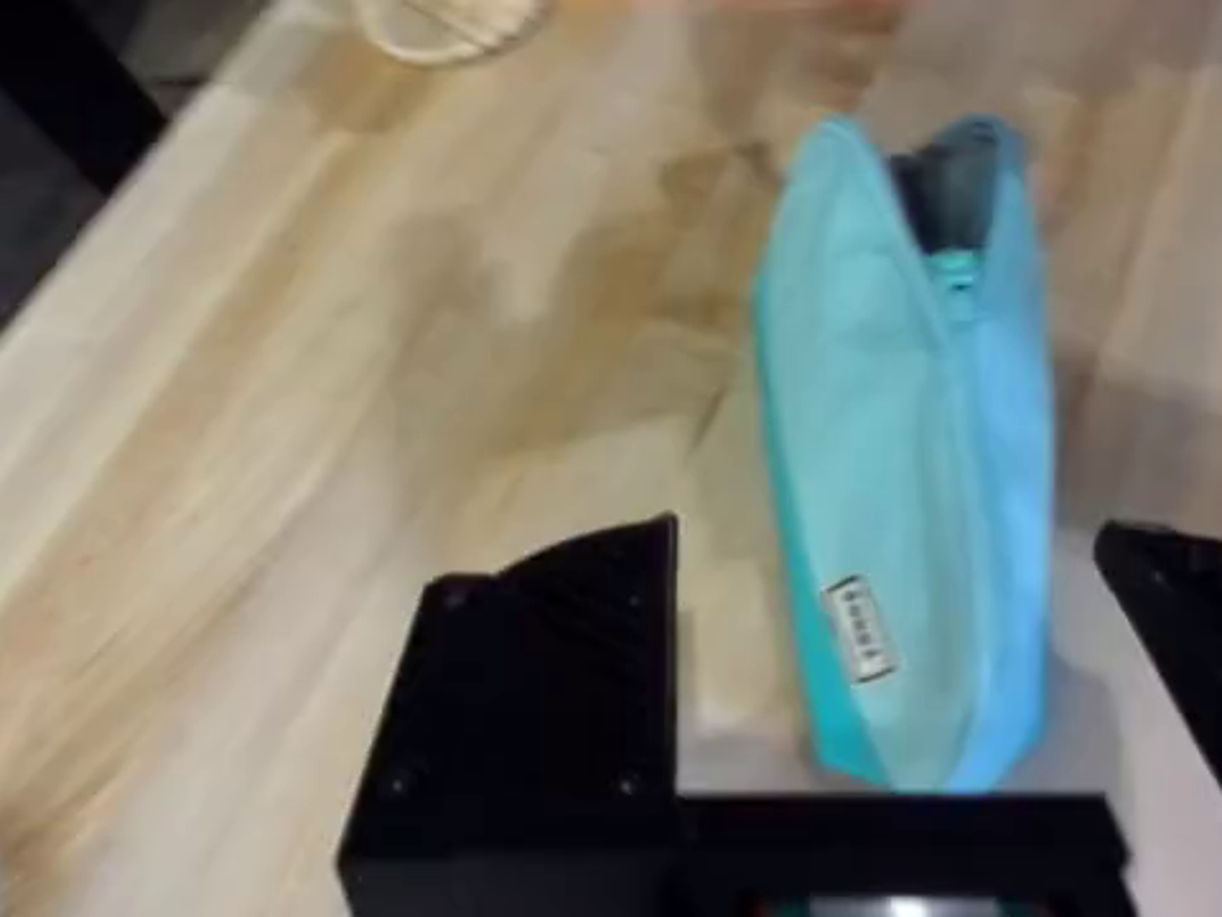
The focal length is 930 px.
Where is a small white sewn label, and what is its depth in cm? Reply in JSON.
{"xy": [849, 599], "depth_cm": 30.0}
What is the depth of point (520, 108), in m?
0.45
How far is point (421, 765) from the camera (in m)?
0.13
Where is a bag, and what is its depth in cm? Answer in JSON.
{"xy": [899, 289], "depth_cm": 29.5}
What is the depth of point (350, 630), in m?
0.36
